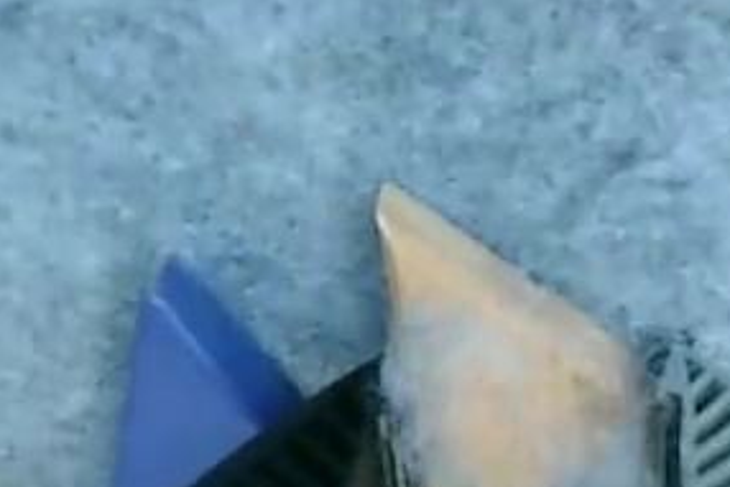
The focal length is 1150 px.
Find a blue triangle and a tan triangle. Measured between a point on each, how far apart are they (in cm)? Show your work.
Blue triangle: at (208, 386), depth ≈ 11.7 cm
Tan triangle: at (537, 386), depth ≈ 11.6 cm
Gap across the image ≈ 3.3 cm
Depth gap = 11.7 − 11.6 = 0.1 cm
Straight-line distance = √(gap across the image² + depth gap²) = √(3.3² + 0.1²) = 3.3 cm
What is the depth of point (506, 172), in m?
0.109
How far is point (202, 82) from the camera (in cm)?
10.7
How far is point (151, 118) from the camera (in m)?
0.109
